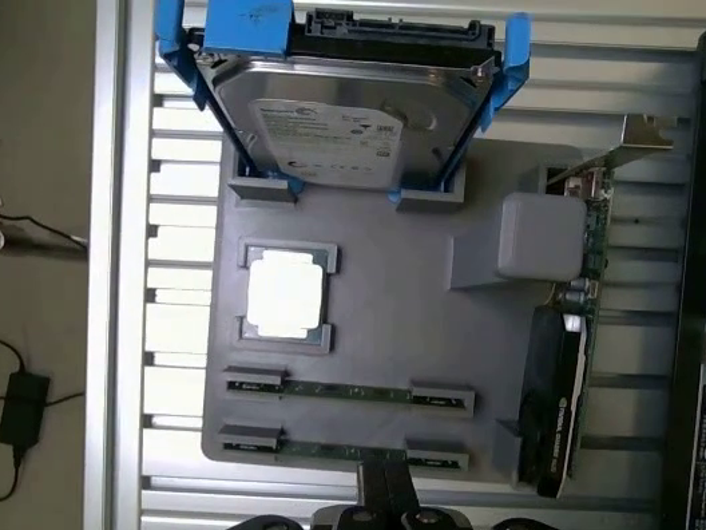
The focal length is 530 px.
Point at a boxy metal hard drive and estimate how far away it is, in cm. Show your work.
Pixel: (332, 99)
Opposite edges: (190, 86), (500, 107)
Span in the image = √((500 − 190)² + (107 − 86)²) = 311 px
Real span ≈ 11.1 cm
Distance = focal length × real span / span in the image = 530 × 11.1 / 311 = 18.9 cm
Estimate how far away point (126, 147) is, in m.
0.329
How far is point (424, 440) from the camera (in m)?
0.319
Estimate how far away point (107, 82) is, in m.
0.322
